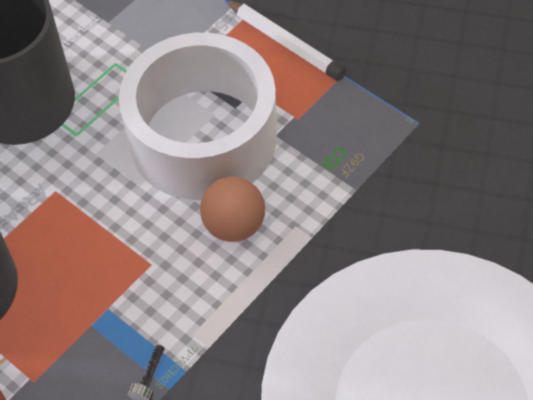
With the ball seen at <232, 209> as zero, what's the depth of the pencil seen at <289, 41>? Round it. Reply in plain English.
Depth difference is 10cm.
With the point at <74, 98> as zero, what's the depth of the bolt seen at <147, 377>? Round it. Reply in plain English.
Depth difference is -12cm.
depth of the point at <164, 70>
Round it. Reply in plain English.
That's 73cm.
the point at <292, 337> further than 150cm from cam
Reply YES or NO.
NO
